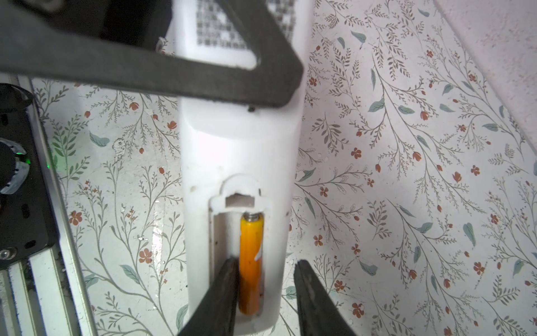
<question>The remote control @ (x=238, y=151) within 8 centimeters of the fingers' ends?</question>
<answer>yes</answer>
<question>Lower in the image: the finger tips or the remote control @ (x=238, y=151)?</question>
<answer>the finger tips</answer>
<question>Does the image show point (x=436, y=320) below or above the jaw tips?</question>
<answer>below</answer>
